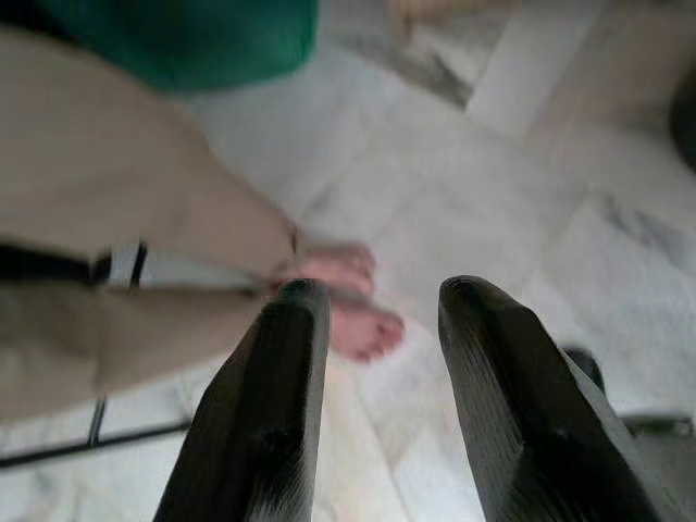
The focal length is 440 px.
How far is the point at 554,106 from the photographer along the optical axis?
68.0cm

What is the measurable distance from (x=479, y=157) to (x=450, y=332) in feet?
2.150

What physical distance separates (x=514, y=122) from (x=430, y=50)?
188 mm

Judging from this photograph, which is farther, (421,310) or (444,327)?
(421,310)

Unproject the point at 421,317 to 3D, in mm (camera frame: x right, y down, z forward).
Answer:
(106, 84, 695)

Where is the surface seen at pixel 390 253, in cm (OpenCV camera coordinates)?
(6.0, -1.5, 71.8)

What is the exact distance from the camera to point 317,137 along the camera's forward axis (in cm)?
78.9

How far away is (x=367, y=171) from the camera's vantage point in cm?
74.5

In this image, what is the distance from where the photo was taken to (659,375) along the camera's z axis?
60.7 centimetres

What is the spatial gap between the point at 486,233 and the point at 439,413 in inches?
11.18

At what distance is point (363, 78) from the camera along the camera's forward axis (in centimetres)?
76.7

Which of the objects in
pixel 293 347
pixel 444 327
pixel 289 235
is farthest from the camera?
pixel 289 235

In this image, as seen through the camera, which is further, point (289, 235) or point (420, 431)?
point (420, 431)

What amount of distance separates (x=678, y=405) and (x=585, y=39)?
1.803ft

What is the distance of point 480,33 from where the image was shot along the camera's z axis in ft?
2.346

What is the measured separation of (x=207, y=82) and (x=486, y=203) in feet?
1.860

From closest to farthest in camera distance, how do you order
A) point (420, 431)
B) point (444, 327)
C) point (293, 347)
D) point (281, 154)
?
1. point (293, 347)
2. point (444, 327)
3. point (420, 431)
4. point (281, 154)

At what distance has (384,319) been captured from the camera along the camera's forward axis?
700mm

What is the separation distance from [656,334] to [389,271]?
38.5 cm

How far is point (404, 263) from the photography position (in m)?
0.711

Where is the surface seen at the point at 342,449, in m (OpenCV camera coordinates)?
(-0.018, 0.295, 0.704)

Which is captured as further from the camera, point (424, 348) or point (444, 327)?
point (424, 348)

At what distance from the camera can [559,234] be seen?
0.659m
